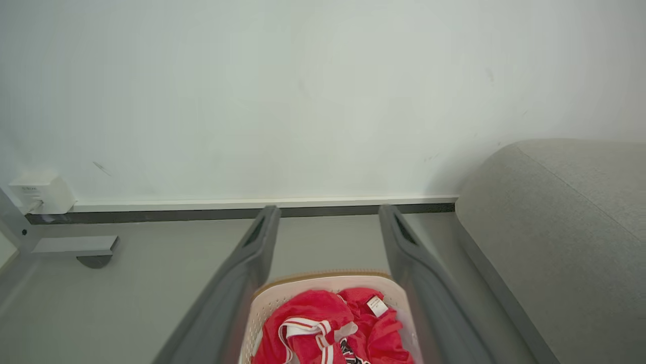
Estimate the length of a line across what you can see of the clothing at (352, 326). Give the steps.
True size: about 23.3 cm
Edges: (263, 326), (401, 326)
Apparent size = 401 - 263 = 138 px
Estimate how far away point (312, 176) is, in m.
0.670
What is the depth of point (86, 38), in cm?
40.8
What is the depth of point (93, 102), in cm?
47.6
